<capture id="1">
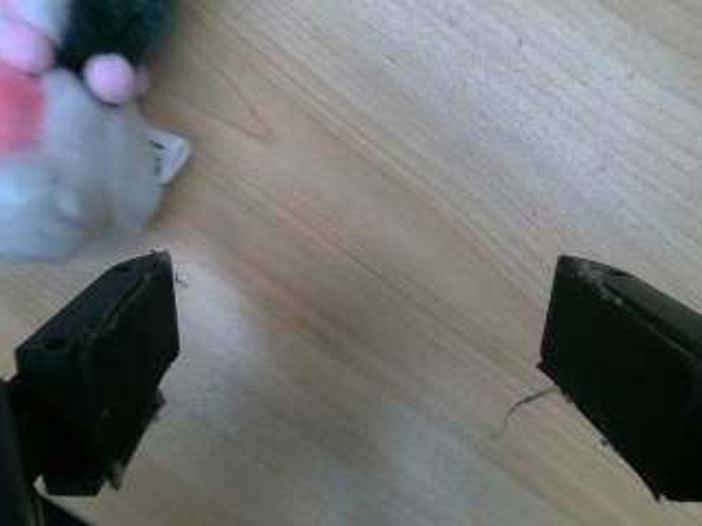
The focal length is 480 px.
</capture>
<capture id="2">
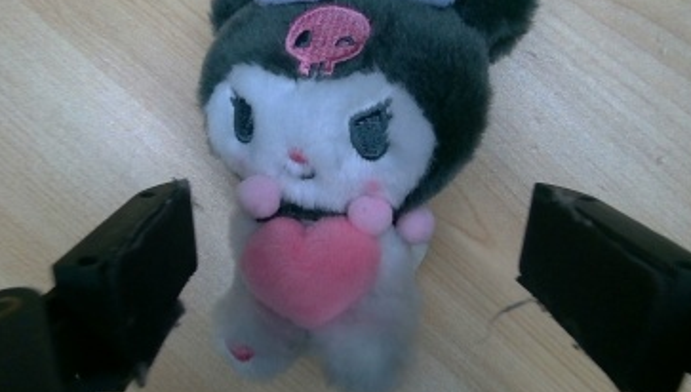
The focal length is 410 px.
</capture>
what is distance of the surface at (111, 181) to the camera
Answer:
13.6cm
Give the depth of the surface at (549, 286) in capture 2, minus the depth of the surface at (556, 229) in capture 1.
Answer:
-5.7cm
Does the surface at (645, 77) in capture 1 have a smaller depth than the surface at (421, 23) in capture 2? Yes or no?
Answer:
no
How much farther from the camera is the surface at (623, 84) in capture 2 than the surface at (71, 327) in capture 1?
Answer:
6.9cm
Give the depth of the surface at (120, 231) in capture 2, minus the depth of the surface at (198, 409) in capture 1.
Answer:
-7.3cm
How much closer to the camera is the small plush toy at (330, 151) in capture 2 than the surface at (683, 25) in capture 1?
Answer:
5.0cm
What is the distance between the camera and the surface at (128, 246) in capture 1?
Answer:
13.6cm
